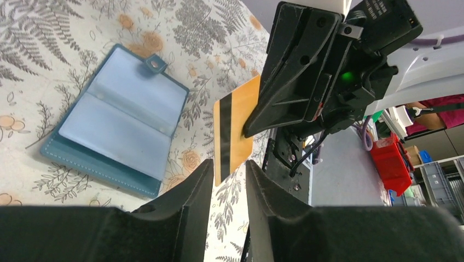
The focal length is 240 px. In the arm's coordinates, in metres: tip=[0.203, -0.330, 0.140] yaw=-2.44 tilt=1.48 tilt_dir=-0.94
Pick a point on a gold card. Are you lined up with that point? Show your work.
Gold card: pixel (234, 107)
Going straight down, the gripper lands at: (144, 206)
Error right in the image ≈ -0.003 m
Error up in the image ≈ 0.039 m
Image right, in the arm's axes = (cos(yaw), sin(yaw)) = (cos(-2.44), sin(-2.44)) = (-0.764, -0.645)
Image up, in the arm's axes = (-sin(yaw), cos(yaw)) = (0.645, -0.764)
Move = error right × image right + error up × image up = -0.003 × (-0.764, -0.645) + 0.039 × (0.645, -0.764) = (0.027, -0.028) m
Target = tip + move = (0.203, -0.330) + (0.027, -0.028) = (0.230, -0.358) m
Distance to move = √(0.027² + (-0.028)²) = 0.039 m
Lined up (within 0.02 m)? 0.039 ≥ 0.02, so no
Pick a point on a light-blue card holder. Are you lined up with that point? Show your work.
Light-blue card holder: pixel (110, 138)
Going straight down, the gripper lands at: (144, 206)
Error right in the image ≈ -0.053 m
Error up in the image ≈ 0.044 m
Image right, in the arm's axes = (cos(yaw), sin(yaw)) = (cos(-2.44), sin(-2.44)) = (-0.764, -0.645)
Image up, in the arm's axes = (-sin(yaw), cos(yaw)) = (0.645, -0.764)
Move = error right × image right + error up × image up = -0.053 × (-0.764, -0.645) + 0.044 × (0.645, -0.764) = (0.069, 0.001) m
Target = tip + move = (0.203, -0.330) + (0.069, 0.001) = (0.272, -0.329) m
Distance to move = √(0.069² + 0.001²) = 0.069 m
Lined up (within 0.02 m)? 0.069 ≥ 0.02, so no
